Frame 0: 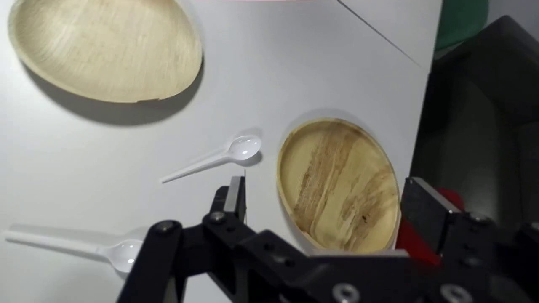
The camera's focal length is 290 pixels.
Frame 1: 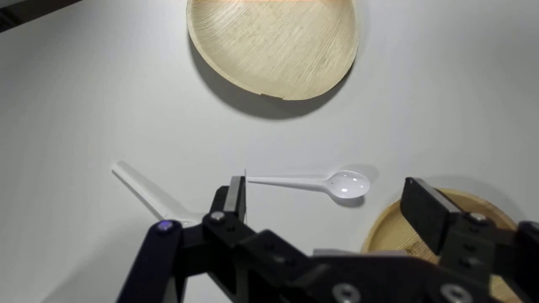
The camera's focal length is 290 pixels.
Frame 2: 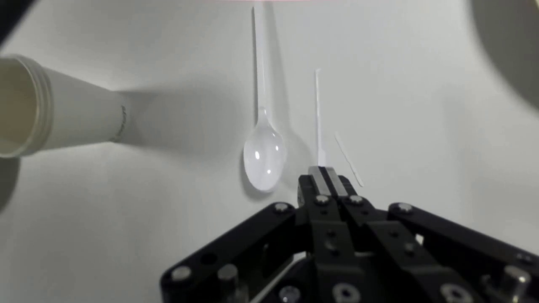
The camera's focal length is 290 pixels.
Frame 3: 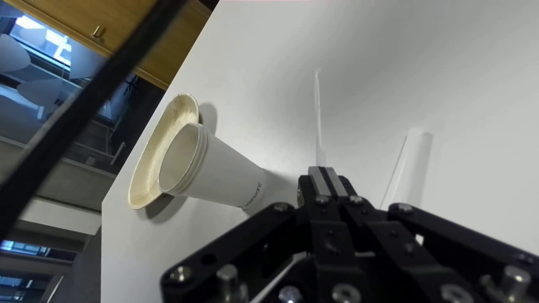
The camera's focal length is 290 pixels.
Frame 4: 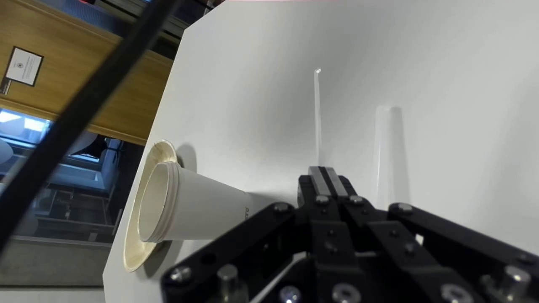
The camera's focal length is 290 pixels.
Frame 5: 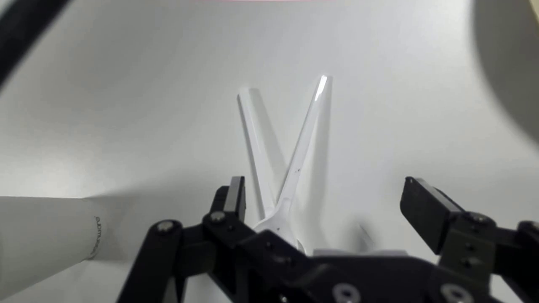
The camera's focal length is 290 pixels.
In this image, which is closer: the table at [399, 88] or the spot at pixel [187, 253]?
The spot at pixel [187, 253].
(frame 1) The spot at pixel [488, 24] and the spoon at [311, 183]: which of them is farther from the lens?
The spot at pixel [488, 24].
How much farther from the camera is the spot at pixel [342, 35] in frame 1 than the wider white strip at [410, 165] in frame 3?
21.8 centimetres.
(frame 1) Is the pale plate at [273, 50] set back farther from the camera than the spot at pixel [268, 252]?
Yes.
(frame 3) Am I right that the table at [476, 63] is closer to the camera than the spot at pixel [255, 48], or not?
Yes.
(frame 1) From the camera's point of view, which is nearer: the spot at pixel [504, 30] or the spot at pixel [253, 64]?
The spot at pixel [253, 64].
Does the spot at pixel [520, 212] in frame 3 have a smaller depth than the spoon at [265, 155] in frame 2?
Yes.
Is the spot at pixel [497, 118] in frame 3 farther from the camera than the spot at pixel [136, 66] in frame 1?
No.
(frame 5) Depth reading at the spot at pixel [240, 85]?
23.4 centimetres.
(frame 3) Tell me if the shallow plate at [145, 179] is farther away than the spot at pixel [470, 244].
Yes.
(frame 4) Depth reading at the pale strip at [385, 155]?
20.2 centimetres.
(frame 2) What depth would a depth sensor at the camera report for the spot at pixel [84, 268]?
33.2 centimetres.
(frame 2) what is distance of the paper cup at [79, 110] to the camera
24.2 centimetres.
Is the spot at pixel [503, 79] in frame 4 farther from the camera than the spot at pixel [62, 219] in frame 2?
No.
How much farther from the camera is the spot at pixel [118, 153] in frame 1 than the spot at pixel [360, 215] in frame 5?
17.0 centimetres.
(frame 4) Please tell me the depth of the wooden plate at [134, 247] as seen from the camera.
56.8 centimetres.
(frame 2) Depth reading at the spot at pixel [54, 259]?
34.7 centimetres.
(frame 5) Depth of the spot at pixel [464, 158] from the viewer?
18.9 centimetres.
